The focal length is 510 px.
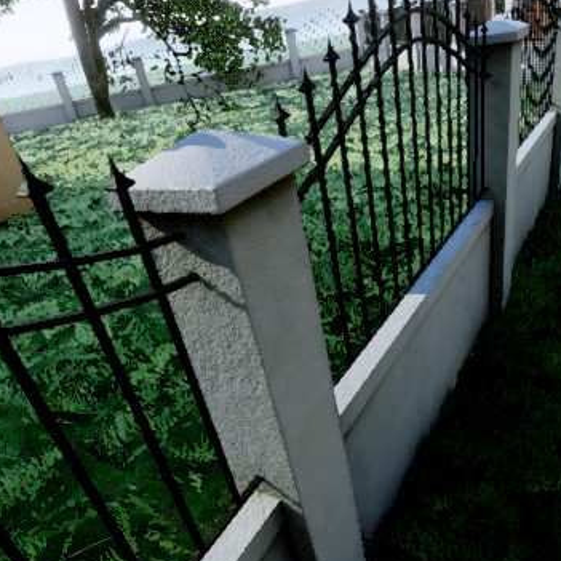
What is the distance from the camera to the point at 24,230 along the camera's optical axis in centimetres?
1059

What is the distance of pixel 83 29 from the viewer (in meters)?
25.0

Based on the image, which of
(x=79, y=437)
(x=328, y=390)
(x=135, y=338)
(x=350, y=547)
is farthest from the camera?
(x=135, y=338)

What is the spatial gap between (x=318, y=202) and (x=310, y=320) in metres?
6.87

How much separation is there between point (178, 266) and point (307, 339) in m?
0.55

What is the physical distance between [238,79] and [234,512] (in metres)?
28.4

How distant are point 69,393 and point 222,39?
2344cm

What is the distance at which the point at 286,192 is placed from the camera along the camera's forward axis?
1.73 m

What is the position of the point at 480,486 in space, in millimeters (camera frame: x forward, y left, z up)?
(3219, -1367, -1405)

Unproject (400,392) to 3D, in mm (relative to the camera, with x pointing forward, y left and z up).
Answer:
(3157, -775, -722)

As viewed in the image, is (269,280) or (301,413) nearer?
(269,280)

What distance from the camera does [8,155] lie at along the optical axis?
1163 cm

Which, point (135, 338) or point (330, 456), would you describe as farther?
point (135, 338)

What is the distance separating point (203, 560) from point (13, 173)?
38.1 feet

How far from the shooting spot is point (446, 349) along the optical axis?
395 cm

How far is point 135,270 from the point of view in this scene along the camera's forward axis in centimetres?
735

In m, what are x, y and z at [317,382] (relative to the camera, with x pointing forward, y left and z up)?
(1.99, -0.15, -0.41)

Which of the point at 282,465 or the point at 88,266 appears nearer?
the point at 282,465

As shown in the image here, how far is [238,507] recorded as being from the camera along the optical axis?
189 cm

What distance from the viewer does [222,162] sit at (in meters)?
1.50

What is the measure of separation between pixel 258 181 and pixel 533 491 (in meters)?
2.85

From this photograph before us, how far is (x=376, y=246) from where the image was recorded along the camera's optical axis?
2759 mm

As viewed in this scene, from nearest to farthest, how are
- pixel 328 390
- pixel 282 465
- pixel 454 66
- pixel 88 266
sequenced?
1. pixel 282 465
2. pixel 328 390
3. pixel 88 266
4. pixel 454 66
